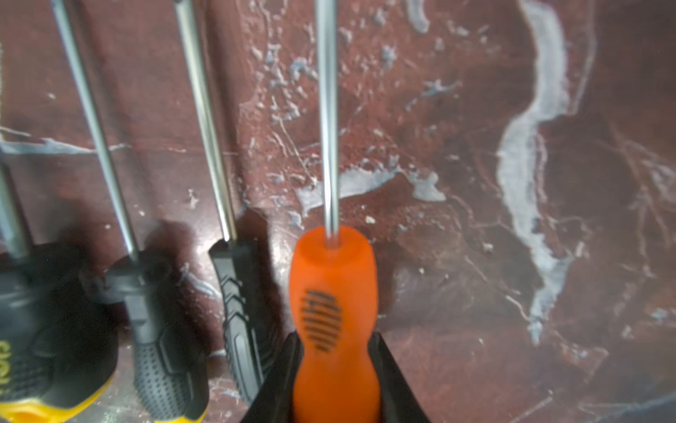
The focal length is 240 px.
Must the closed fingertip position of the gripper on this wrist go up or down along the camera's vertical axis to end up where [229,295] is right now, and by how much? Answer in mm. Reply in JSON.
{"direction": "up", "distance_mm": 22}

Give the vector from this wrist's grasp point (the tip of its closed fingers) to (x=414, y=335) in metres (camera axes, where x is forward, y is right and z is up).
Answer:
(0.006, 0.035, 0.000)

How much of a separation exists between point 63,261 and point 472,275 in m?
0.15

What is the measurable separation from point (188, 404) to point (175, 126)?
10.2 cm

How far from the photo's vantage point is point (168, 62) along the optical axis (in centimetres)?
7.2

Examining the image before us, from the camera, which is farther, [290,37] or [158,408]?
[158,408]

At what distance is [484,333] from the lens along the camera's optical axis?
99mm

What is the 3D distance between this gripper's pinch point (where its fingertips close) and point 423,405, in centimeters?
6.3

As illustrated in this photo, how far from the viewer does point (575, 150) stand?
7.3 cm

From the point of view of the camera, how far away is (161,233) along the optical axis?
93mm

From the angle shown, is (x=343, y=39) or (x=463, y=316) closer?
(x=343, y=39)

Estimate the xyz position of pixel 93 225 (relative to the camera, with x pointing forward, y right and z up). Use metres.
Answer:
(0.094, -0.095, -0.006)

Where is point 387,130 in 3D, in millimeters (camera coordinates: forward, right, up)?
(74, 17, 23)

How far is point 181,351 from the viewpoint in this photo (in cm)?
9.5

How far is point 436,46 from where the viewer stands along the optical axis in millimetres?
66

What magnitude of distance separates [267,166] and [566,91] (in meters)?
0.09

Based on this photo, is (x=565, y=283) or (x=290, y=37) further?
(x=565, y=283)

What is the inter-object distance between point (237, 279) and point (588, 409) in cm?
16.7

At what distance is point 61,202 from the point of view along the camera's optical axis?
0.09m

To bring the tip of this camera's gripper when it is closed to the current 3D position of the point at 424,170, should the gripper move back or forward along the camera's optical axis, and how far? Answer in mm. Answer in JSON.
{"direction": "back", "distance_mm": 18}

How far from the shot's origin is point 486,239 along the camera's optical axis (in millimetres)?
84

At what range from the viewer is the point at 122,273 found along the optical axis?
0.265 feet

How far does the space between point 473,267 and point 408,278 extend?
0.02 meters

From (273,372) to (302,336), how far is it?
0.01 meters

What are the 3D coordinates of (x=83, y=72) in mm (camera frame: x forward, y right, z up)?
(71, -74, 38)
